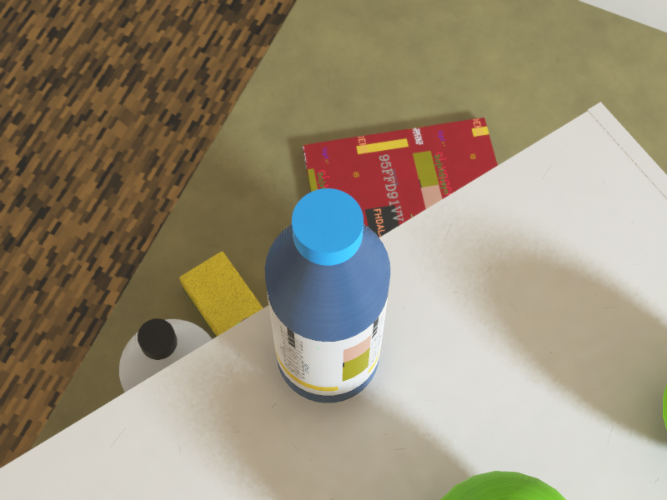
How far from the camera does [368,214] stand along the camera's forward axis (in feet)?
3.988

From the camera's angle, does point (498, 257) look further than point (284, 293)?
Yes

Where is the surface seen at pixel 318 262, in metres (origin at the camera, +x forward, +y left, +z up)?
(0.441, 0.006, -0.005)

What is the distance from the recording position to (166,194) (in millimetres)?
2012

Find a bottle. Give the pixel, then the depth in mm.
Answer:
(328, 297), 460 mm

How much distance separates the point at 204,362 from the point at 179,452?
53 mm

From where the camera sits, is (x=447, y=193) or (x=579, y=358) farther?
(x=447, y=193)

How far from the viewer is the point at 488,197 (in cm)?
63.5

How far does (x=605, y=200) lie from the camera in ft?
2.083

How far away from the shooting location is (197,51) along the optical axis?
214.9 cm

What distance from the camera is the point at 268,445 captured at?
1.876 ft

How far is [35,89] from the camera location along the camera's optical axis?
210.9 centimetres

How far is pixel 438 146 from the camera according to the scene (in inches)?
49.36

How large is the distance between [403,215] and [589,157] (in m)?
0.573

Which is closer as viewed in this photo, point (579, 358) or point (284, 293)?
point (284, 293)

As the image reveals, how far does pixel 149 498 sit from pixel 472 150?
0.783 meters

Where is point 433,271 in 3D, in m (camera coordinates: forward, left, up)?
(0.615, -0.059, -0.013)

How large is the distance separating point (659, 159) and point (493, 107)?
8.29 inches
